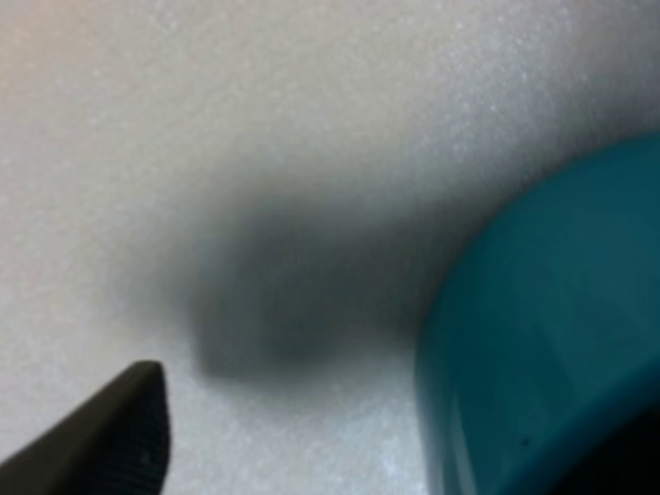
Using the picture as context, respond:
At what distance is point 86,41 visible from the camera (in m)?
0.122

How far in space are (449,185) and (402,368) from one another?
1.72 inches

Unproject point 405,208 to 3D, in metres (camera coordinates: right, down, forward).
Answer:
(0.016, -0.007, 0.130)

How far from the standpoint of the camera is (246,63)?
4.80 inches

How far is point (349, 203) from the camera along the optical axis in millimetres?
131

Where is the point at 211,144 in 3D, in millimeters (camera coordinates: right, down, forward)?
(-24, -20, 128)

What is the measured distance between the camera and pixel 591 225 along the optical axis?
0.106m

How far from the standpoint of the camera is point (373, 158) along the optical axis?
12.7 cm

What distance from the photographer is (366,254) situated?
0.440ft

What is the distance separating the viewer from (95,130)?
12.8 cm

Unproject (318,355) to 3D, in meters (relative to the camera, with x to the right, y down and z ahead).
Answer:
(-0.002, 0.025, 0.143)

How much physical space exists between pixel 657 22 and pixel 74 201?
0.120m

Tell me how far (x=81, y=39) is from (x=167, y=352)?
0.069 meters

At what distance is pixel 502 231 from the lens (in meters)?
0.122

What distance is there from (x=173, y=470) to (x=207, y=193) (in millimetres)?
73

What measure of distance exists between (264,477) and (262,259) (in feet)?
0.189

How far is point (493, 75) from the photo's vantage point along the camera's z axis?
0.394 ft

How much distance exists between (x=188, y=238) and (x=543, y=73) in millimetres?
79
